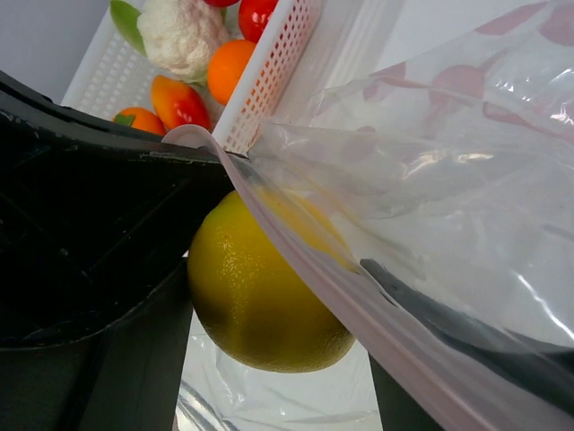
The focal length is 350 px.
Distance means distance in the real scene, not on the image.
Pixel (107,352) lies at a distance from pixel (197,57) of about 42 cm.
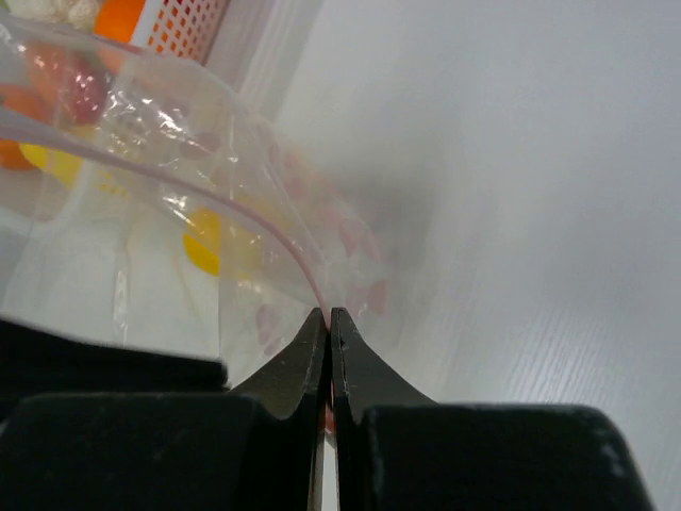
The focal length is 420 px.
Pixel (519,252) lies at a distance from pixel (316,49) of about 24 cm.
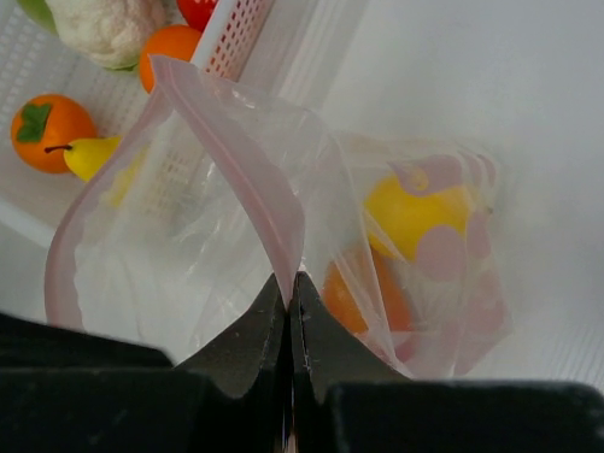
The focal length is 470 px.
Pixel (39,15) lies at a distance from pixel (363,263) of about 40 cm.
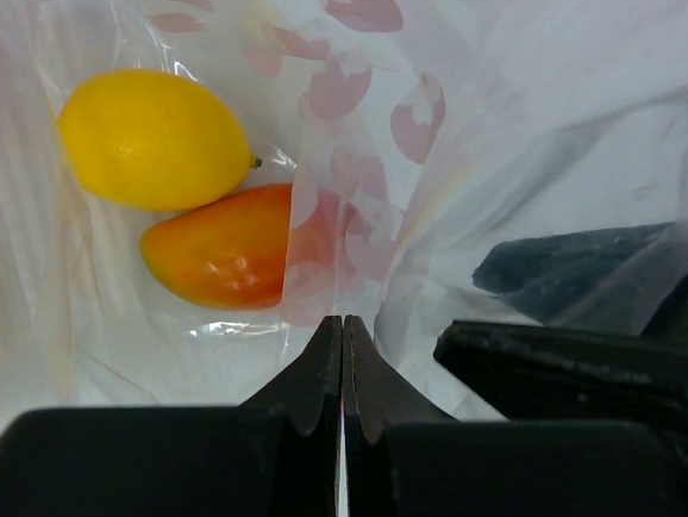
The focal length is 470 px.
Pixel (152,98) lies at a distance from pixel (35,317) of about 14 cm.
